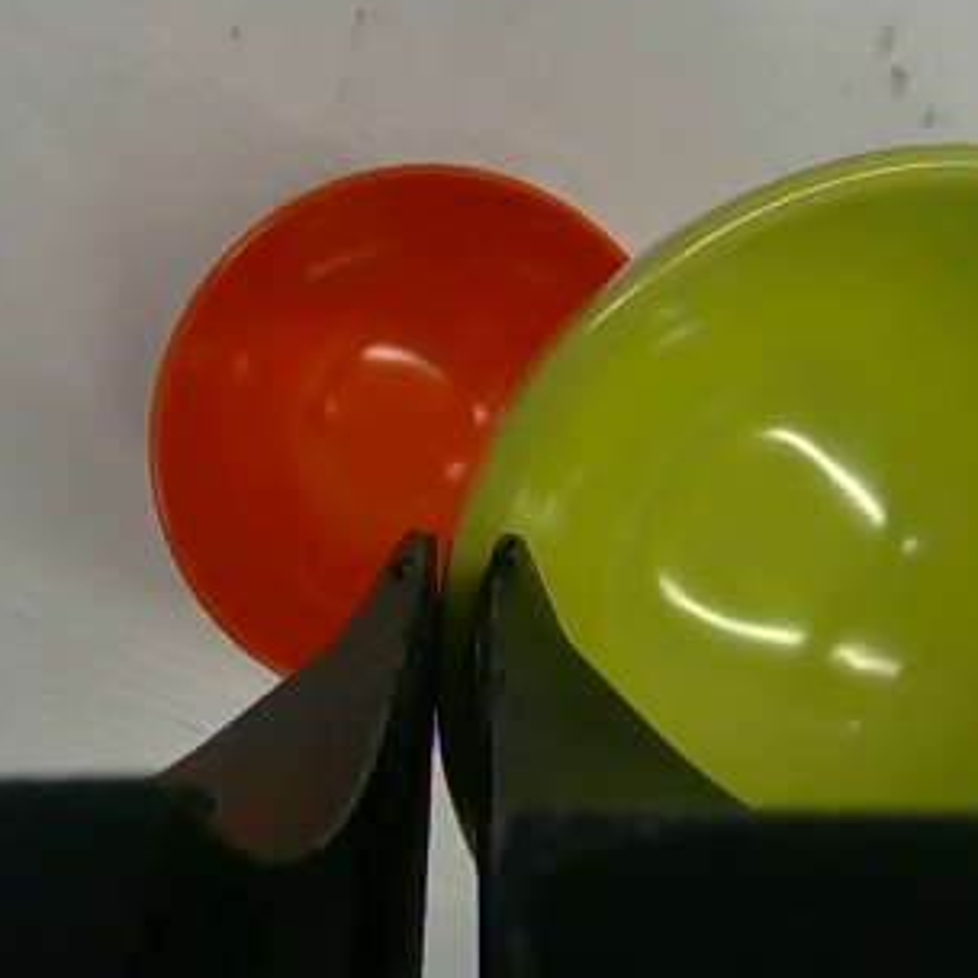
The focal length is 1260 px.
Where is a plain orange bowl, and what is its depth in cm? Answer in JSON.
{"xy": [345, 365], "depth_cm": 27.6}
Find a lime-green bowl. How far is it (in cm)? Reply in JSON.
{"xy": [924, 484], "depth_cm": 17.6}
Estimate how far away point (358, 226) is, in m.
0.251
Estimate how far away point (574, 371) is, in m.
0.127
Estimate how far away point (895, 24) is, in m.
0.331
